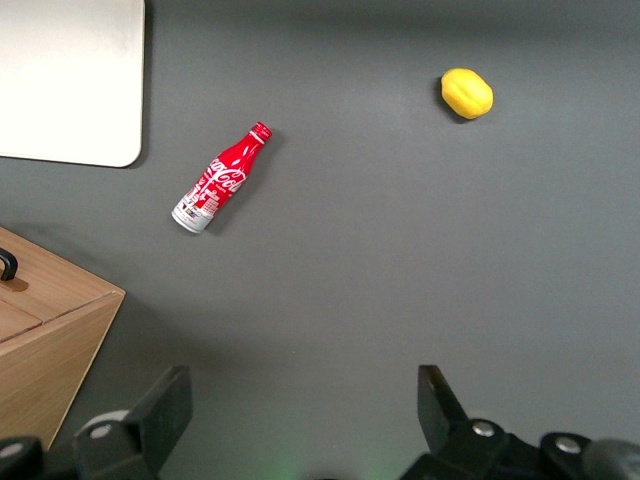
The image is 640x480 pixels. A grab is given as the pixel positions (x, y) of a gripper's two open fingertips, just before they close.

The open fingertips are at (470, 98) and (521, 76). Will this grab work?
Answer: No

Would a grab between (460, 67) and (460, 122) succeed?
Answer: Yes

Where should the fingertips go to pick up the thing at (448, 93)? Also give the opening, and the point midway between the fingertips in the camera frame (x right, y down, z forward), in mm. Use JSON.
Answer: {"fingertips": [[442, 71], [484, 116]], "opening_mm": 90, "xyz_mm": [204, -215, 562]}

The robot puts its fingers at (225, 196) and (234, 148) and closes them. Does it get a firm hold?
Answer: No

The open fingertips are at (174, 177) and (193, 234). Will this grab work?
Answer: No

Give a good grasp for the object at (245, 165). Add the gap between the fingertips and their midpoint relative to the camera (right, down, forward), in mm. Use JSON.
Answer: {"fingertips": [[208, 161], [244, 193]], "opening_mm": 70, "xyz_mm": [-145, -93, 570]}

